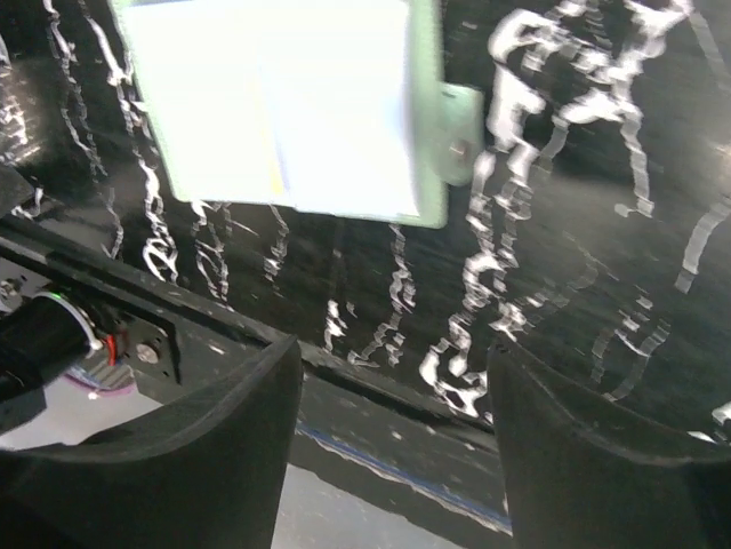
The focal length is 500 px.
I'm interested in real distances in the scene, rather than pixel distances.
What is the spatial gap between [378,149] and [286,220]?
7.8 cm

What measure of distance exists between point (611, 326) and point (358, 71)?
162 millimetres

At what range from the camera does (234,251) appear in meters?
0.31

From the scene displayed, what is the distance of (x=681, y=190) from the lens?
0.18 meters

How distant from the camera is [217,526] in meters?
0.08

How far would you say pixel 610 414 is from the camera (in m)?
0.08

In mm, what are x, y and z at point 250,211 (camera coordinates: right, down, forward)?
(-64, -36, 285)

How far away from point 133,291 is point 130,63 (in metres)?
0.18

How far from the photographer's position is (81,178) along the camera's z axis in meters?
0.33

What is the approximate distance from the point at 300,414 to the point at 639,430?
32.9 cm

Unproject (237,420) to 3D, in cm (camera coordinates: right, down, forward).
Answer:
(-2.3, 2.6, 8.9)

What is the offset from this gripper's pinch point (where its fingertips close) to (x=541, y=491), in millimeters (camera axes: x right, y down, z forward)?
(24, 20, -60)

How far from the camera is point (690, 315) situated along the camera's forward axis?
0.669 feet

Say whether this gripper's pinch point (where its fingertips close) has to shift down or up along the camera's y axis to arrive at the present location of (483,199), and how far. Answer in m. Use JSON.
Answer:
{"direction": "up", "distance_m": 0.054}

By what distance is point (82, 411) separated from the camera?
52.9 cm

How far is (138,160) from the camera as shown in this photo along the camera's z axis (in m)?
0.30

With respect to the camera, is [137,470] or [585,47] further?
[585,47]

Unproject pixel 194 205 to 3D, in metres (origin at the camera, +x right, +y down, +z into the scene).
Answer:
(-0.101, -0.041, 0.302)

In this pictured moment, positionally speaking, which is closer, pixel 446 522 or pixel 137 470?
pixel 137 470

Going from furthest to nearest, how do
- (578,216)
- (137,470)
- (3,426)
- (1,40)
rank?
(3,426), (1,40), (578,216), (137,470)

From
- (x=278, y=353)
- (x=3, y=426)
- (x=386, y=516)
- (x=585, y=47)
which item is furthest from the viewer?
(x=386, y=516)

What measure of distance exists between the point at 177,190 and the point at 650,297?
0.846ft

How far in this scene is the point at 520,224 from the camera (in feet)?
0.71

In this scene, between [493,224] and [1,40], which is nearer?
[493,224]

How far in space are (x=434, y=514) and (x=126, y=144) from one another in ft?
1.08

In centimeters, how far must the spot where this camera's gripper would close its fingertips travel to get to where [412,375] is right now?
15.9

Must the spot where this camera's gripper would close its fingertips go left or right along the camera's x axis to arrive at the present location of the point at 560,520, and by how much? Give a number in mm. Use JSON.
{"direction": "right", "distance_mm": 23}
